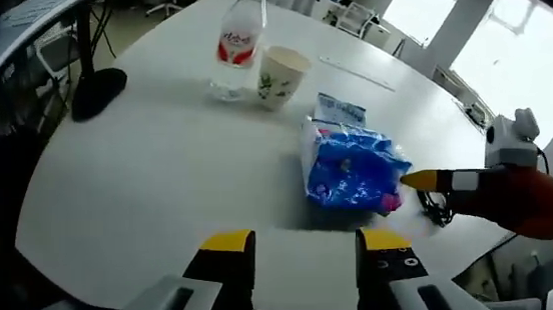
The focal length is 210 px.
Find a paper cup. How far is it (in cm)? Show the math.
Location: (280, 76)
Endpoints: (260, 68), (296, 88)
Apparent size = sqrt((296 - 260)^2 + (88 - 68)^2) = 41 px
True size: about 5.7 cm
Distance from the camera = focal length * true size / apparent size = 210 * 5.7 / 41 = 29.2 cm
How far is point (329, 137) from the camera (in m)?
0.218
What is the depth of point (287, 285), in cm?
15.4
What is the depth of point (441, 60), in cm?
251.6
